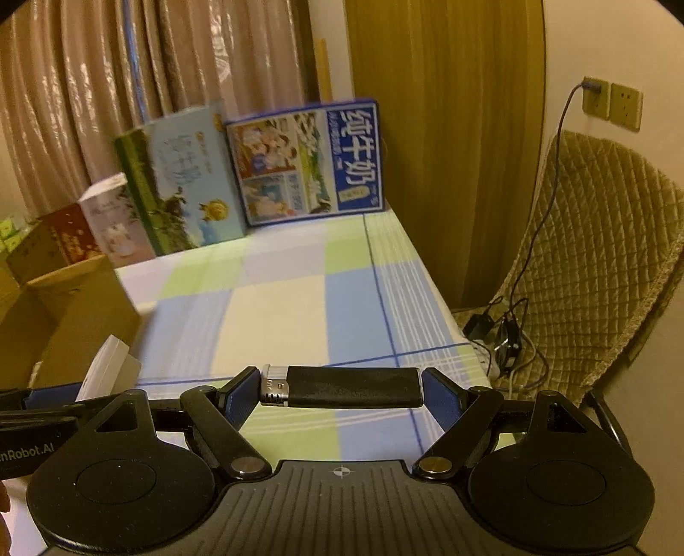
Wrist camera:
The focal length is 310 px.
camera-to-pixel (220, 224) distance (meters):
0.577
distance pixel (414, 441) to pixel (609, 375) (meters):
0.622
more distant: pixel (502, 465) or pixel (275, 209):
pixel (275, 209)
